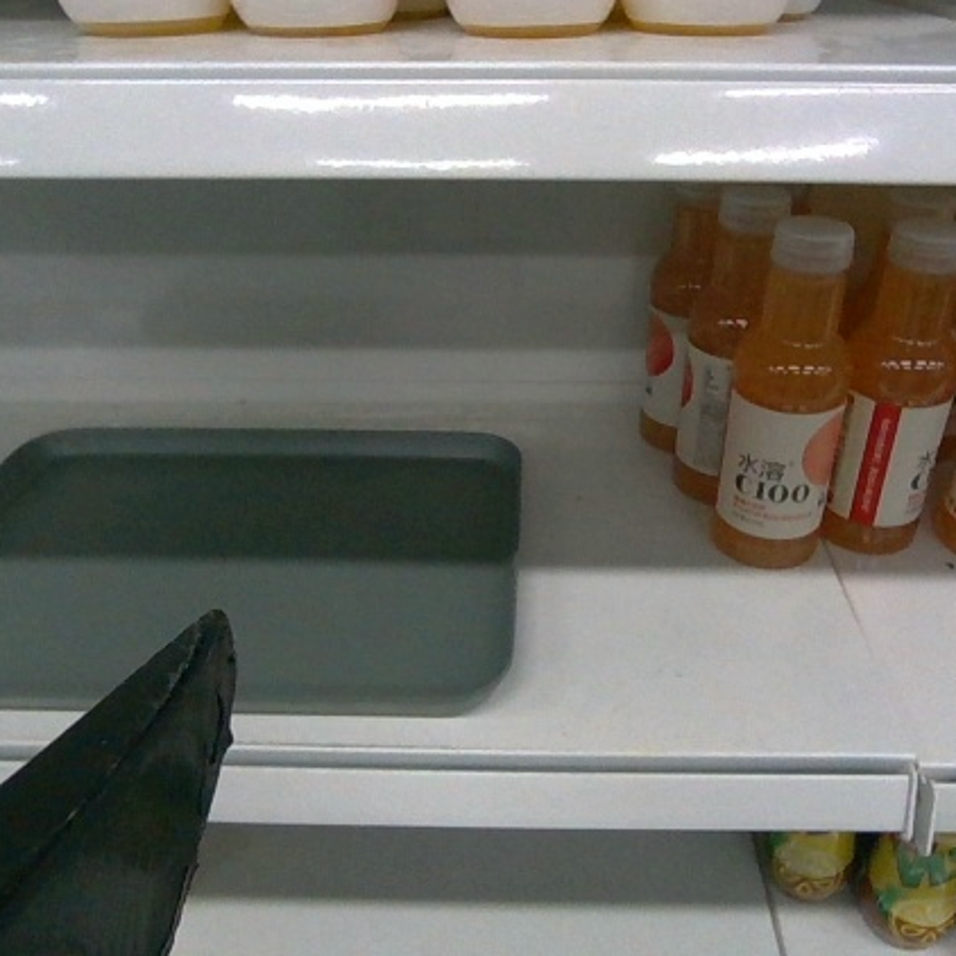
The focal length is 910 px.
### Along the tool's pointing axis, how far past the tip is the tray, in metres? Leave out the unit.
0.311

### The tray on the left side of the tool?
yes

